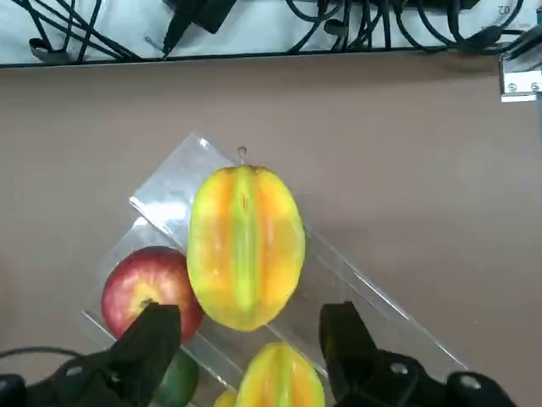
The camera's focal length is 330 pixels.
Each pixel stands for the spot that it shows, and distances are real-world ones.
How far would I have to move to get from the spot at [247, 88] to the spot at [201, 15] in a straight line? No need to be exact.
0.09 metres
For this image, is the camera closer to the spot at [143, 99] or not, when compared with the spot at [310, 379]? (Y/N)
N
Estimate the distance that separates the spot at [87, 125] and the spot at [82, 296]. No need to be exact.
0.20 metres
